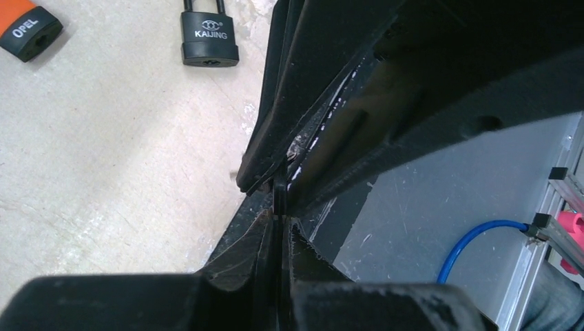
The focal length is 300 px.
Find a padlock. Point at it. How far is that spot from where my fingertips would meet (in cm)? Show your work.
Where the fingertips would meet: pixel (280, 216), depth ≈ 14.8 cm
Padlock: pixel (209, 47), depth ≈ 29.7 cm
Ahead = object depth - fingertip depth = 29.7 - 14.8 = 14.9 cm
Right of the fingertips ≈ -8.0 cm
Down from the fingertips ≈ -14.5 cm
Straight-line distance = √(ahead² + right² + down²) = √(14.9² + (-8.0)² + (-14.5)²) = 22.3 cm
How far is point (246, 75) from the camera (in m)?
0.344
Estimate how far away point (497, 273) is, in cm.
55.7
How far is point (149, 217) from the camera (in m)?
0.302
